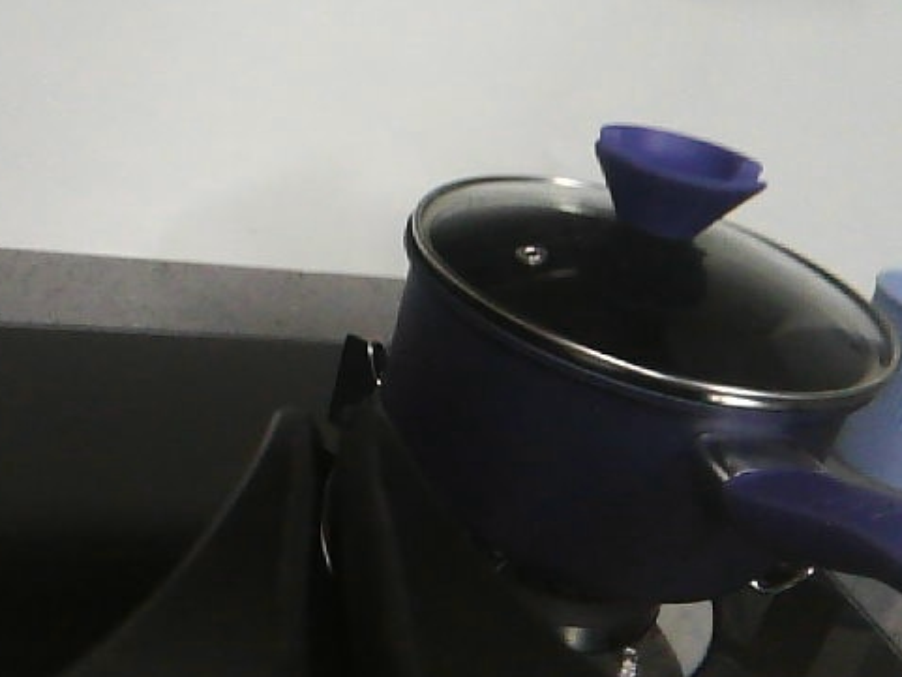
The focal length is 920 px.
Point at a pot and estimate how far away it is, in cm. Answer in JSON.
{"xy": [625, 381], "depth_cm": 27.1}
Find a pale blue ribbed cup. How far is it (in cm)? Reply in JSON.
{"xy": [884, 439], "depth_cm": 50.7}
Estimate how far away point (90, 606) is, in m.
0.344
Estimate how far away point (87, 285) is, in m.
0.555
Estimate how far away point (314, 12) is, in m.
0.543
